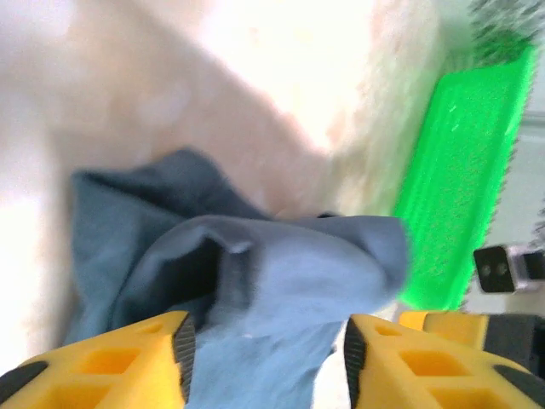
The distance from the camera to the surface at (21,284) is 0.114 metres.
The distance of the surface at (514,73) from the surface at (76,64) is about 0.447 metres.
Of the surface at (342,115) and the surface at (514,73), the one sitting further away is the surface at (514,73).
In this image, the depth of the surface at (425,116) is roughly 0.445 metres.
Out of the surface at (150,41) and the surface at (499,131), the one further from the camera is the surface at (499,131).
